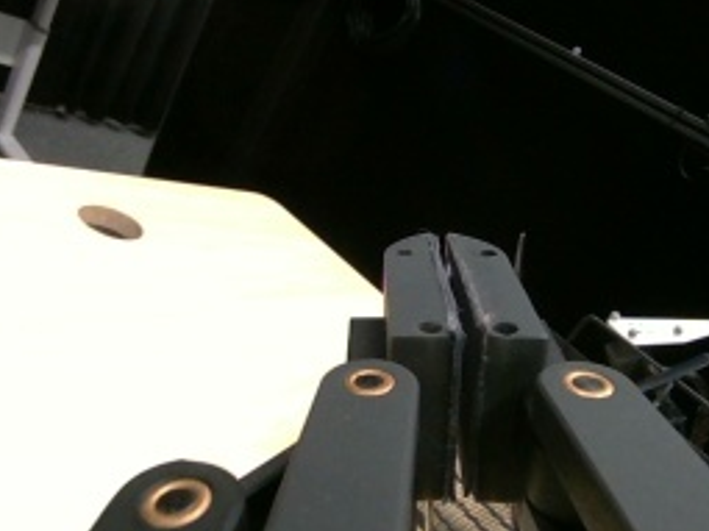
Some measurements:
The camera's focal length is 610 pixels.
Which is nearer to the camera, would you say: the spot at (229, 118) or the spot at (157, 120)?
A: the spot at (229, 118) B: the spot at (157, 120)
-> A
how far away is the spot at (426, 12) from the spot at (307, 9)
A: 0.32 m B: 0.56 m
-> A
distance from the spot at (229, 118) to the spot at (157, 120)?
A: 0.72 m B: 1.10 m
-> B
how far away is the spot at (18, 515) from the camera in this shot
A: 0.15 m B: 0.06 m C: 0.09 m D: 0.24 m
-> D
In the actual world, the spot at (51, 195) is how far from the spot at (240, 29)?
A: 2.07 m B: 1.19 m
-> B
